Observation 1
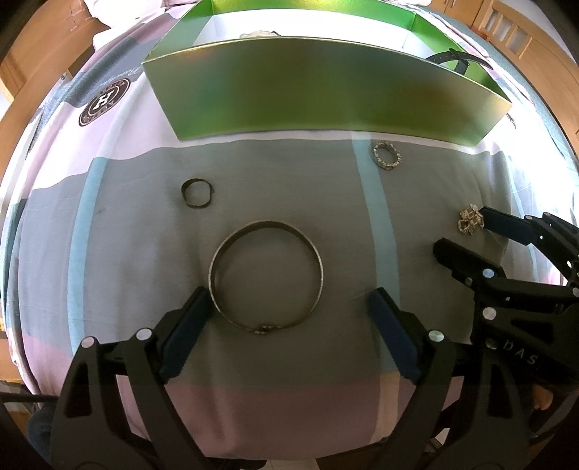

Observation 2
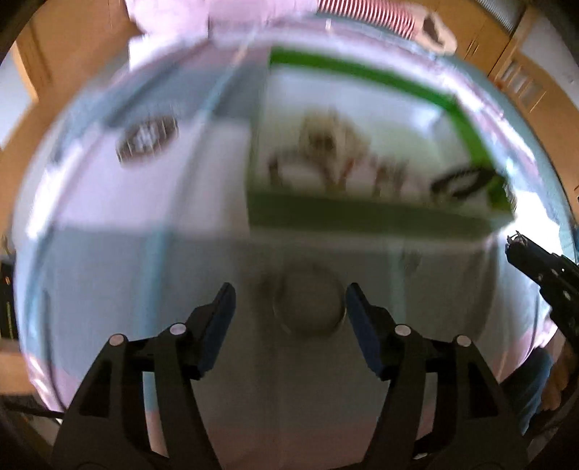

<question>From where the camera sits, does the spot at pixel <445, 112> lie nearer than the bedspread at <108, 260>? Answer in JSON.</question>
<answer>{"value": false}</answer>
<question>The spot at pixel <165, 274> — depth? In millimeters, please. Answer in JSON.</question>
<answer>{"value_mm": 153}</answer>
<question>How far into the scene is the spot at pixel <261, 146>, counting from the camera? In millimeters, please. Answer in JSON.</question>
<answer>{"value_mm": 210}</answer>
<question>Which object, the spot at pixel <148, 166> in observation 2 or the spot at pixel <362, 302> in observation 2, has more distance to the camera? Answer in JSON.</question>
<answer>{"value": "spot at pixel <148, 166> in observation 2"}</answer>
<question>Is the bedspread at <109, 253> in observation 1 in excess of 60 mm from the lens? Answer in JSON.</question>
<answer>{"value": true}</answer>
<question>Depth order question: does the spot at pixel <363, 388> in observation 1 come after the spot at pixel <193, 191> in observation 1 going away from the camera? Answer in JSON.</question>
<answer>{"value": false}</answer>
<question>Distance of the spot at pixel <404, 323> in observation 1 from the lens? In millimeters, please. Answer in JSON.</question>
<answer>{"value_mm": 75}</answer>
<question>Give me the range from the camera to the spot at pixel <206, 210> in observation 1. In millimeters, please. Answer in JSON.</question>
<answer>{"value_mm": 123}</answer>
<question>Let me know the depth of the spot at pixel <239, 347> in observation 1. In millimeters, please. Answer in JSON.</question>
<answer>{"value_mm": 101}</answer>
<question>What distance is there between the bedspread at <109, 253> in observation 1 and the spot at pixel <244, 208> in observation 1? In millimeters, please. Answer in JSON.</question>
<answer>{"value_mm": 98}</answer>
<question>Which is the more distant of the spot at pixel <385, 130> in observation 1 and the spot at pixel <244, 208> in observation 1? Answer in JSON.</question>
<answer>{"value": "spot at pixel <385, 130> in observation 1"}</answer>
